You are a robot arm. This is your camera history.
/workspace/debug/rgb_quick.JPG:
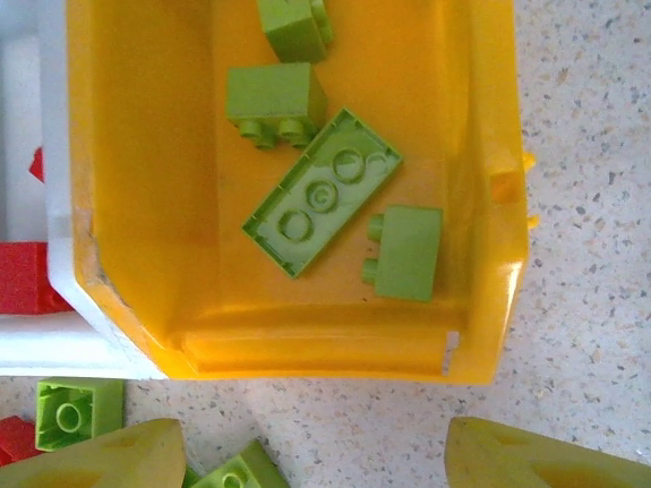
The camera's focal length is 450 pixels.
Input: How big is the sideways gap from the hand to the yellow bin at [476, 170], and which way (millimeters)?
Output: Roughly 39 mm to the right.
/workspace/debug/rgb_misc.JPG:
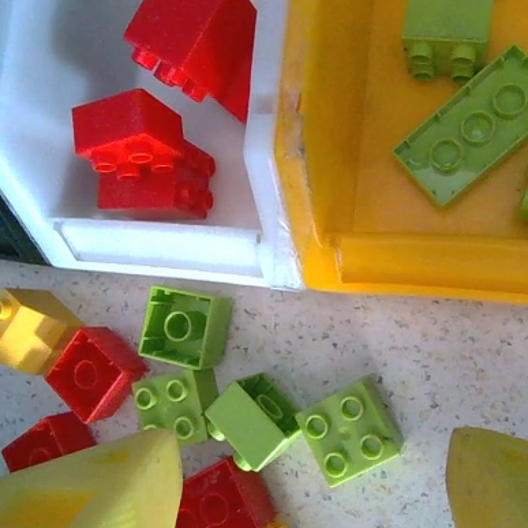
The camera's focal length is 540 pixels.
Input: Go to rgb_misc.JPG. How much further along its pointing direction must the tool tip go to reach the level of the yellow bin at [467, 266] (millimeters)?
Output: About 94 mm along the axis.
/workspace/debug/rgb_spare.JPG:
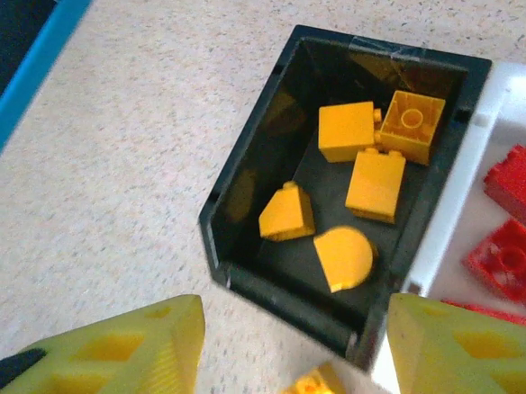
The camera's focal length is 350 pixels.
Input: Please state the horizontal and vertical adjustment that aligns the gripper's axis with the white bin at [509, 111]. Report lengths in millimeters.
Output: 121 mm to the right and 21 mm up, roughly.
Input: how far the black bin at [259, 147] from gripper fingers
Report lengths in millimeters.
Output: 146 mm from the fingertips.
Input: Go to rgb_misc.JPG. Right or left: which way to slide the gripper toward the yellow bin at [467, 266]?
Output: Should be right.
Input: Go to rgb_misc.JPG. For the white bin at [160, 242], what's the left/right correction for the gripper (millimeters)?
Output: Close to 61 mm to the left.
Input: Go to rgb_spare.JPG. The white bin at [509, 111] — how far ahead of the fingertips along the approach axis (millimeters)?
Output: Roughly 126 mm ahead of the tips.
